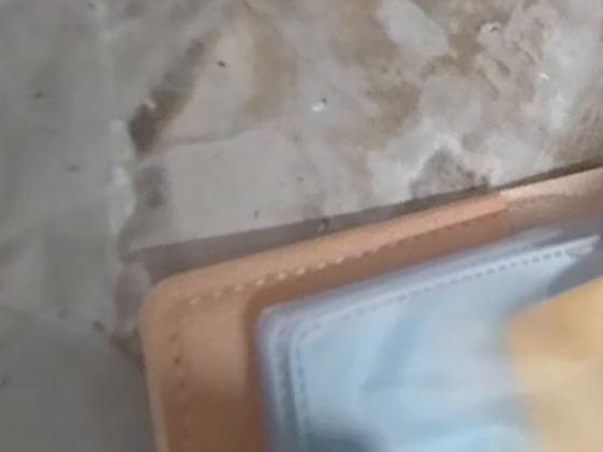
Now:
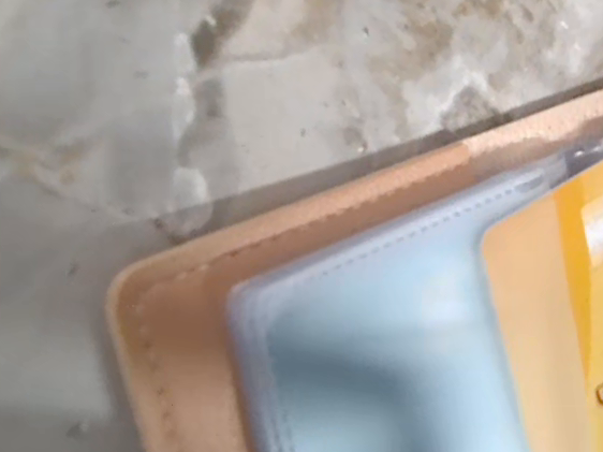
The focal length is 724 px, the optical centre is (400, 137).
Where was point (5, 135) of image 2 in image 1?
out of view
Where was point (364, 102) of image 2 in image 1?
[324, 177]
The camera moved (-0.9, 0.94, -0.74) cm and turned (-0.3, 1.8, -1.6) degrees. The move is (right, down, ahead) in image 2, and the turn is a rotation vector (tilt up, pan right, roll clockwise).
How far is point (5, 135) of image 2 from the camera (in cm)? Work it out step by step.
Same point in image 1: out of view, so can't triangulate
Depth ≈ 8.7 cm
